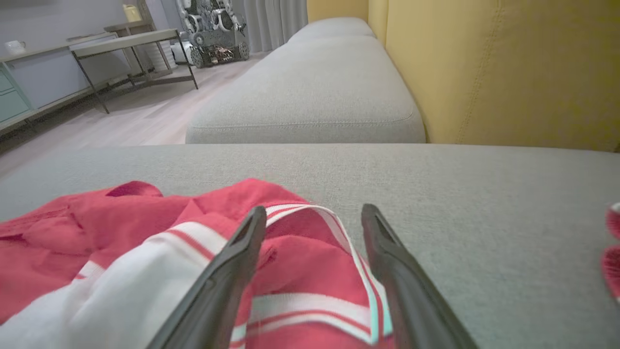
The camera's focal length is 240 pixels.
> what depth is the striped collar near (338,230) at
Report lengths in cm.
The camera is 16.6 cm from the striped collar near (338,230).
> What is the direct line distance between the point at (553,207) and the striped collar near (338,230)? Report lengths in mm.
~199 mm
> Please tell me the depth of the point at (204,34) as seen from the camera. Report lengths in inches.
111.1 in.
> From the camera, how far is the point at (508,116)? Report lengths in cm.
Close to 38.1 cm.
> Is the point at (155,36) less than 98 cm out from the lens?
no
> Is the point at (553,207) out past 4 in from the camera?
yes
